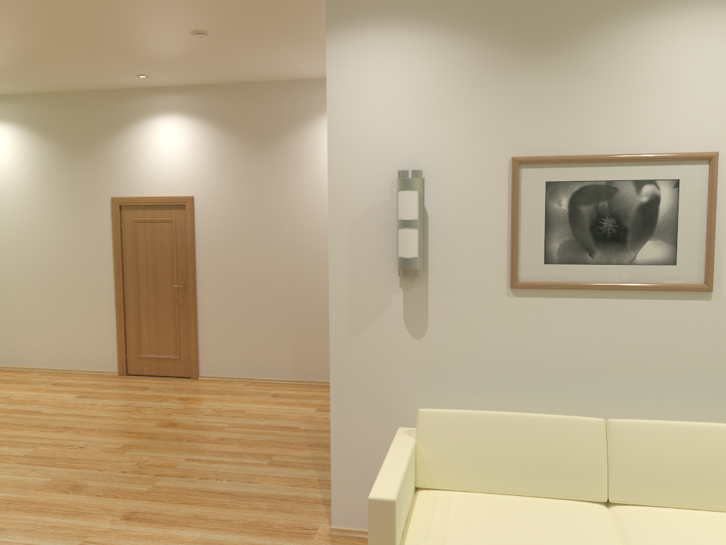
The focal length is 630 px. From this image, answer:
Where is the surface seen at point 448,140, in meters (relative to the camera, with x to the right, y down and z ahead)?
(0.46, -0.71, 3.39)

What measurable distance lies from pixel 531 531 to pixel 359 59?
251 cm

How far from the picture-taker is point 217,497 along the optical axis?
422 centimetres

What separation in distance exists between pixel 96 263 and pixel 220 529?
4.64 metres

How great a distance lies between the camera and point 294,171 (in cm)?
688

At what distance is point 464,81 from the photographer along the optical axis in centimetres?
334

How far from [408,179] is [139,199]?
486 cm

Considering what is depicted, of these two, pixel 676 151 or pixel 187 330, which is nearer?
pixel 676 151

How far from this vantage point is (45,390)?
22.6 ft

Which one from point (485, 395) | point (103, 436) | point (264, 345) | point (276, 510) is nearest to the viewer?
point (485, 395)

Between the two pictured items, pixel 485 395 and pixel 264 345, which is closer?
pixel 485 395

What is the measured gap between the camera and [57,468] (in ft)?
15.5

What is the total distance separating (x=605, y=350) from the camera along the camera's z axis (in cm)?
332

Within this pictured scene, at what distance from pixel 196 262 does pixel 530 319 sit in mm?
4756

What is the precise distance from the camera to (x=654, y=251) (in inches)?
127

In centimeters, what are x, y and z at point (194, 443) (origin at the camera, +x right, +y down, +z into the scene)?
(-141, 142, 525)

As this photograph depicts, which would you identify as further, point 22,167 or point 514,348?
point 22,167

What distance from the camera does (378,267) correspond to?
3.52 metres

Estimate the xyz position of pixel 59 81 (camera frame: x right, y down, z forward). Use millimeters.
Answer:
(-3288, -2065, 6820)

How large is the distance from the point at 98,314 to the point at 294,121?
10.8 ft

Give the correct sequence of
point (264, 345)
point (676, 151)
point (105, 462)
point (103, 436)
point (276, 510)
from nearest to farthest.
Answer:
point (676, 151)
point (276, 510)
point (105, 462)
point (103, 436)
point (264, 345)

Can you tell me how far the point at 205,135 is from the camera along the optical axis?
7.04 metres

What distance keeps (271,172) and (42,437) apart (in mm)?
3421
